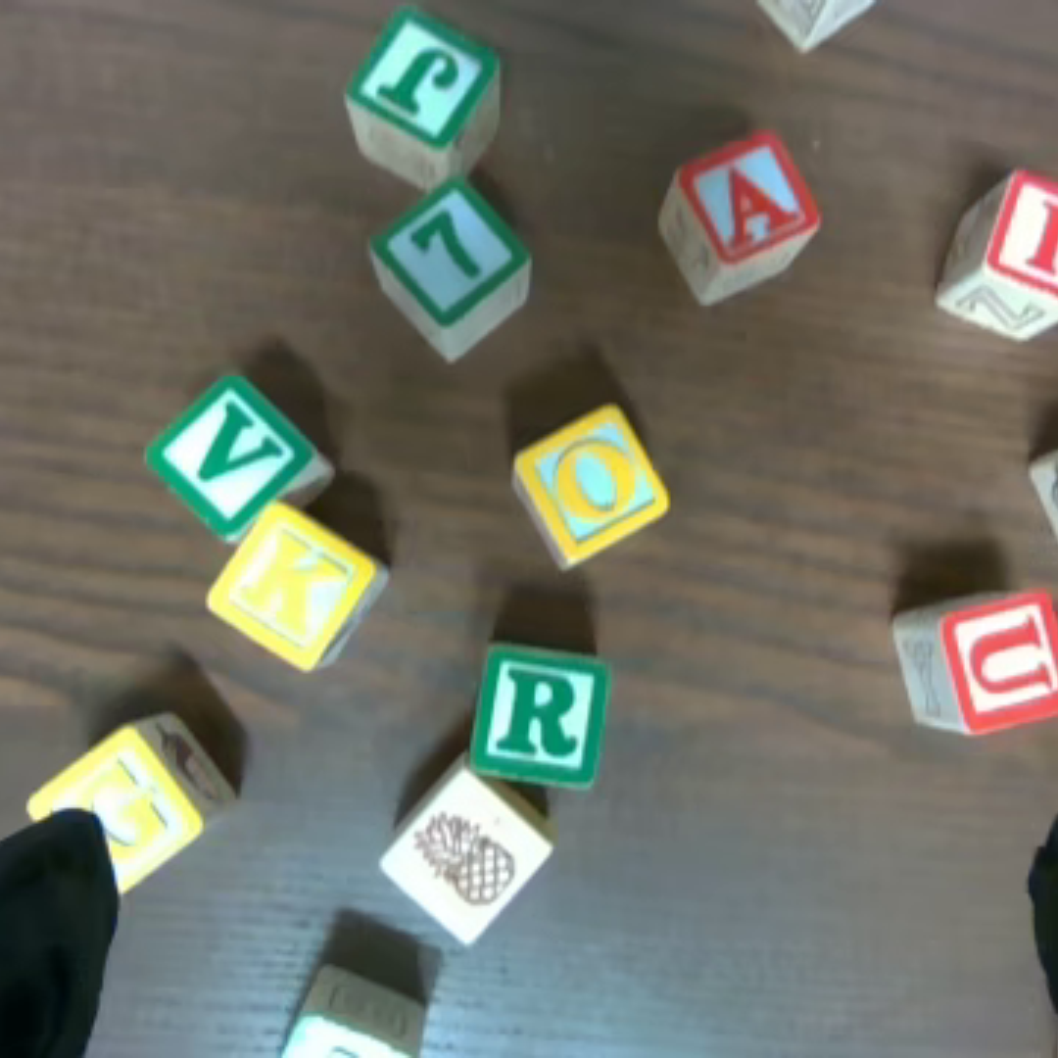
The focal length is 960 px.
Is the pineapple-picture cube at (471, 850) too wide to fit in the gripper, which opens to 6 centimeters? Return JSON.
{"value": false}
Suppose the fingers open to 2 centimeters. Is the yellow cube at (589, 483) narrow enough to slip between them? Return JSON.
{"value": false}
If someone slid the pineapple-picture cube at (471, 850) over to the yellow cube at (589, 483), would it travel up or down in the frame? Return JSON.
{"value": "up"}
